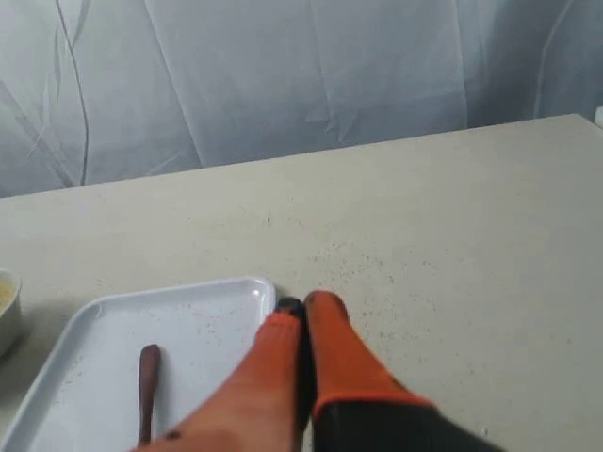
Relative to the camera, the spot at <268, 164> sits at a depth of 692 mm.
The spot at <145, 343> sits 408 mm from the camera.
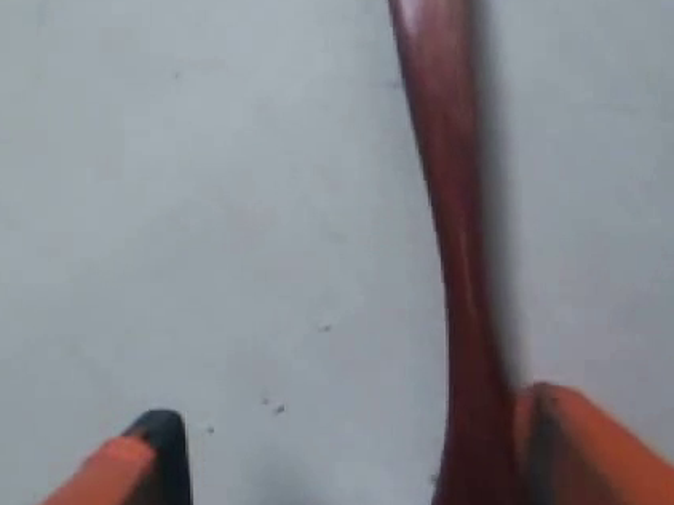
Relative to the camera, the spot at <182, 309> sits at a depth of 148 mm.
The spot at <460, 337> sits 132 mm from the camera.
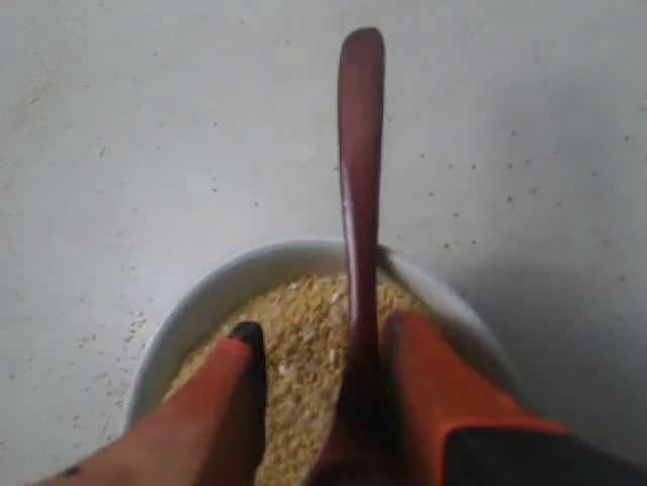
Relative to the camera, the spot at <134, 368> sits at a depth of 236 mm.
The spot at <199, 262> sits 235 mm from the camera.
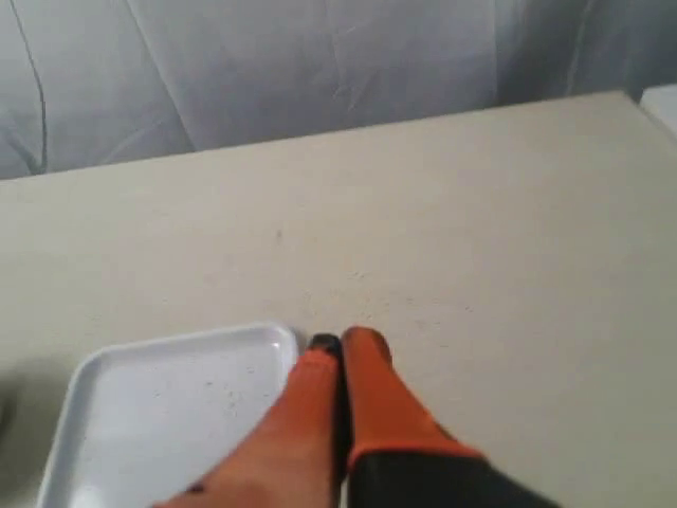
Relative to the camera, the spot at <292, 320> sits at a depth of 472 mm.
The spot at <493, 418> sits 385 mm from the camera.
